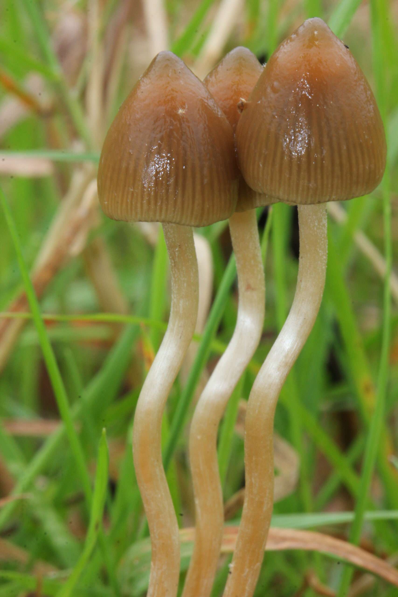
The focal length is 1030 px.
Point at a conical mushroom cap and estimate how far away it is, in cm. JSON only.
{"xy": [311, 122], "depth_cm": 8.3}
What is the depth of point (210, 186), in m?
0.09
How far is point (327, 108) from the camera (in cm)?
8.3
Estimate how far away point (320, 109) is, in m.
0.08
